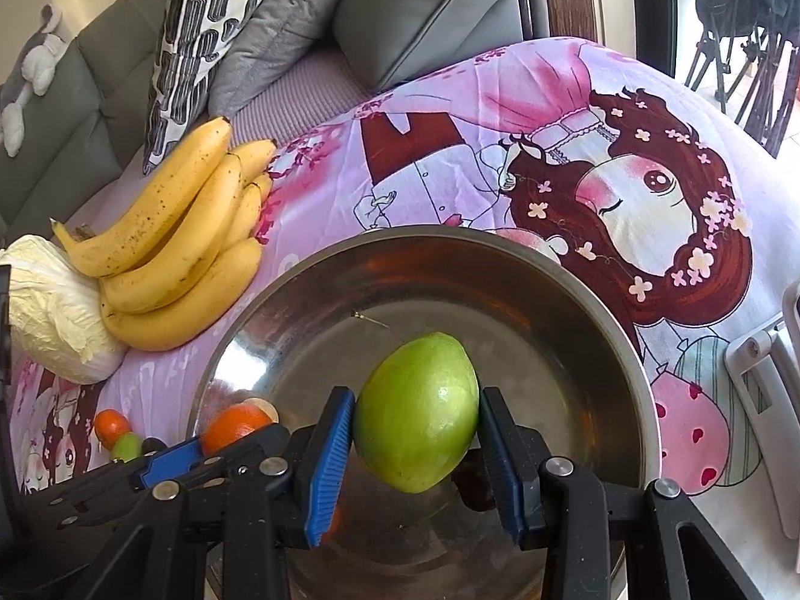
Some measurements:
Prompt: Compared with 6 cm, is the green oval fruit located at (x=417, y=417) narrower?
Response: yes

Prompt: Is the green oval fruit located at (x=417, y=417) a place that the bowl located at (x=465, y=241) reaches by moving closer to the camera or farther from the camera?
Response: closer

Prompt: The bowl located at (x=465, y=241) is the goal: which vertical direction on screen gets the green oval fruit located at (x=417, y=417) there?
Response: up

